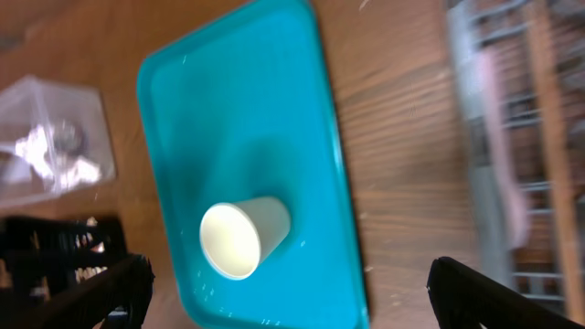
camera to the small cup at pixel column 244, row 229 distance pls
(in centimetres)
Answer:
29 centimetres
Please check if the small cup at pixel column 244, row 229's width goes beyond 6.7 centimetres.
Answer:
Yes
